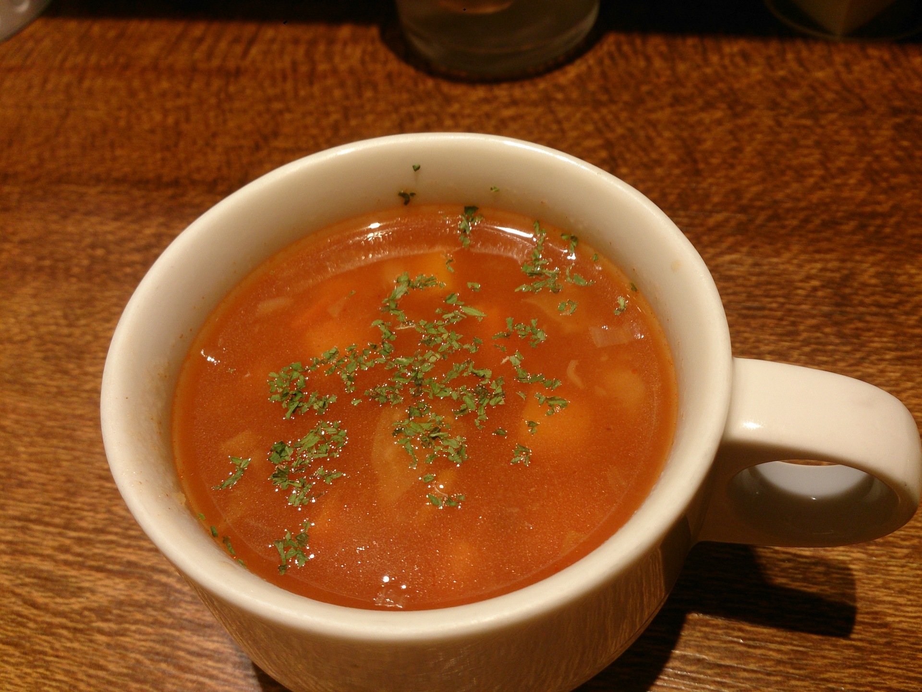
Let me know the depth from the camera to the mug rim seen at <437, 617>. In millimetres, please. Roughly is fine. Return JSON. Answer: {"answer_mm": 166}
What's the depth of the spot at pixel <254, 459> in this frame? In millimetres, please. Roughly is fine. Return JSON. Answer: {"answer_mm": 209}
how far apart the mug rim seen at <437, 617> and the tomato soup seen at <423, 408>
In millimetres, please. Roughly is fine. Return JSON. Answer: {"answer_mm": 54}
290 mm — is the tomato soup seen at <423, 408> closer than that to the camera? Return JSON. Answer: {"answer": true}
